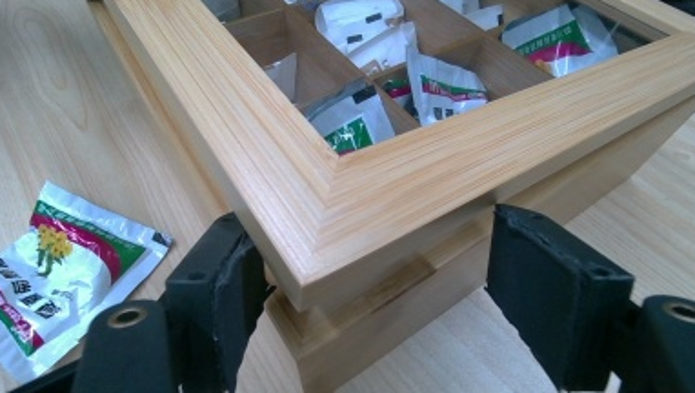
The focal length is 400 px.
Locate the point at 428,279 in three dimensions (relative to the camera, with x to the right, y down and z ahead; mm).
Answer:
(20, 21, 98)

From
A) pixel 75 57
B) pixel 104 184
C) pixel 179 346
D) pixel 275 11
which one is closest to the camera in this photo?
pixel 179 346

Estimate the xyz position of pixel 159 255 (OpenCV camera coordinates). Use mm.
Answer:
(-93, 29, 194)

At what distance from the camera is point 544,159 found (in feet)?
0.308

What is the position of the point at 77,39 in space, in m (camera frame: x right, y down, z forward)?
(-0.208, -0.121, 0.302)

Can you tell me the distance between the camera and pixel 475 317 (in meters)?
0.184

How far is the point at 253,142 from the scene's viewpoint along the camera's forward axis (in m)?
0.086

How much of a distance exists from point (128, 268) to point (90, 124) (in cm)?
11.7

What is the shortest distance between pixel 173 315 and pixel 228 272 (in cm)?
1.1

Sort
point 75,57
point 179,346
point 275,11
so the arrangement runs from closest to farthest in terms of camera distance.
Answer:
point 179,346 < point 275,11 < point 75,57

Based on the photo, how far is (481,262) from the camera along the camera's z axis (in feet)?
0.468

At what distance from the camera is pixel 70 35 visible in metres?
0.305

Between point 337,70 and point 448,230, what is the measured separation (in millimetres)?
112

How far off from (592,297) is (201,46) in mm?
111

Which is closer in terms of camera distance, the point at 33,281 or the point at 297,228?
the point at 297,228

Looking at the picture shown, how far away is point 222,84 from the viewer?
97 millimetres

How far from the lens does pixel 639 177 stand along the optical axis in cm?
24.2

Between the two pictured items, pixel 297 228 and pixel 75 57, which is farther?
pixel 75 57

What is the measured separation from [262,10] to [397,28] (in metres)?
0.074

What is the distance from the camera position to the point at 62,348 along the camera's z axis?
158mm

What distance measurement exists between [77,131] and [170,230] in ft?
0.338

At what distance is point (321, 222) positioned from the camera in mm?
75

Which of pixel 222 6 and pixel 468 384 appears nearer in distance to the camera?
pixel 468 384
